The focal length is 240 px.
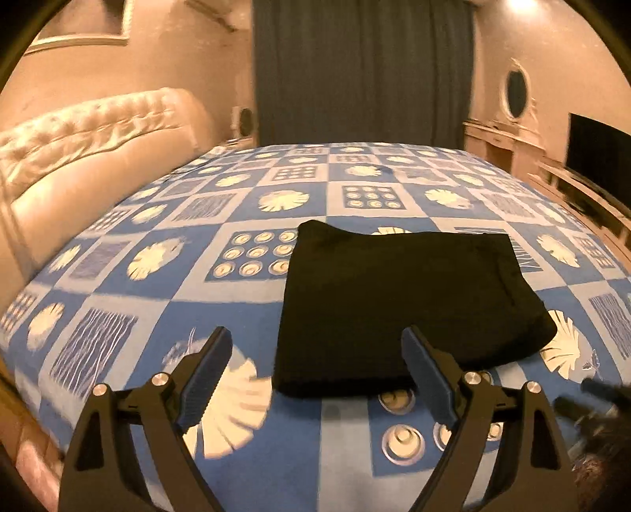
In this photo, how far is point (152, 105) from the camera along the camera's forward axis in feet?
3.060

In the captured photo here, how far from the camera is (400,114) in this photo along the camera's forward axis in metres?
2.471

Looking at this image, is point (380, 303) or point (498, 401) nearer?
point (498, 401)

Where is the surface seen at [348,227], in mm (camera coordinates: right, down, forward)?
(61, -70, 452)

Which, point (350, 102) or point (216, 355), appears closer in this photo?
point (216, 355)

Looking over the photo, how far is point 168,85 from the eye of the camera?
1.181 metres

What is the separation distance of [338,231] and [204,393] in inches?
11.10

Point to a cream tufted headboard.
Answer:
(79, 157)

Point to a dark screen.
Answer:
(595, 161)

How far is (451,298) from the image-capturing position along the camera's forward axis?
0.714ft

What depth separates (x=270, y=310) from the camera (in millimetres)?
286

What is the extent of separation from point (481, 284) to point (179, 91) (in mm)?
1901

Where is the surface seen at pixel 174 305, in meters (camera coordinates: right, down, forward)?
(-0.202, 0.058, 0.298)

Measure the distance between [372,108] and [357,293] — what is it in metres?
3.021

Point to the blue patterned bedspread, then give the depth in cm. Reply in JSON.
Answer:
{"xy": [165, 291], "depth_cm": 32.3}

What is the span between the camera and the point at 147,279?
0.348 m

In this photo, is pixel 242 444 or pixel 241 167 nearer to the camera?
pixel 242 444

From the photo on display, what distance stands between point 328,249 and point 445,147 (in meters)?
3.293

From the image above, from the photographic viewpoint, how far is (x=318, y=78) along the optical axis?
229.1 cm

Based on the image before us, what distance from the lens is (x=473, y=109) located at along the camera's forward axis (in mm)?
2291

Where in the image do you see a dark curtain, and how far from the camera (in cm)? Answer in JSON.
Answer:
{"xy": [363, 71], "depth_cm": 218.9}
